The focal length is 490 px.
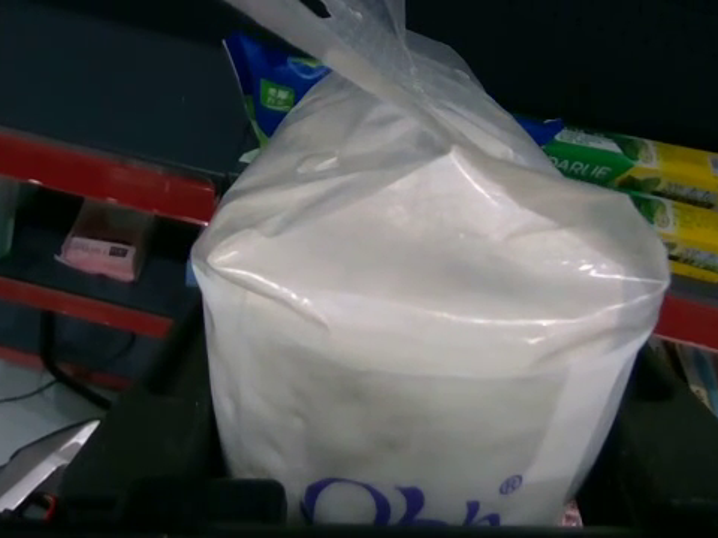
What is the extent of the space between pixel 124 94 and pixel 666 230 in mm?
445

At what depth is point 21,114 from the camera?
0.401m

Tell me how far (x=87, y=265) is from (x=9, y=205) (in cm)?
15.6

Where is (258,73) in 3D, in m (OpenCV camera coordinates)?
(-0.062, -0.119, 0.299)

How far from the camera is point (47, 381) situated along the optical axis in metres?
1.214

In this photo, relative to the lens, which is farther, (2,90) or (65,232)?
(65,232)

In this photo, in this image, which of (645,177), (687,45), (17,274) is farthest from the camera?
(17,274)

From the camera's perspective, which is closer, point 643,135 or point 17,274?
point 643,135

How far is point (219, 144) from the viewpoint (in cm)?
40.9

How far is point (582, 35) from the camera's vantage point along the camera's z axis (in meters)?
0.508

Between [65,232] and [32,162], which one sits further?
[65,232]

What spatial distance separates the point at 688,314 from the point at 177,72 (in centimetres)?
47.6

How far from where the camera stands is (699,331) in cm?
40.2

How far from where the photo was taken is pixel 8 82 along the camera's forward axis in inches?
16.25

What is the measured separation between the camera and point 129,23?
45.4 centimetres

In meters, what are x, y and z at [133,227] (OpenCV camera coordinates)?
(-0.356, -0.064, 0.765)

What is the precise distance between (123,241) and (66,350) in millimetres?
563

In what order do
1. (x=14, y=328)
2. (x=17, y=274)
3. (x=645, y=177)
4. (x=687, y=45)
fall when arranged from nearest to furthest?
(x=645, y=177) → (x=687, y=45) → (x=17, y=274) → (x=14, y=328)

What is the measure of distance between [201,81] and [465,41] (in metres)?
0.261

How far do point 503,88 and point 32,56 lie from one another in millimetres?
429

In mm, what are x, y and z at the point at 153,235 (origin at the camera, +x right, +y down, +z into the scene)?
(-338, -55, 797)

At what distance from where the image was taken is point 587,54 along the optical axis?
503 millimetres

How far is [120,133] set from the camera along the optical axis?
0.403 meters
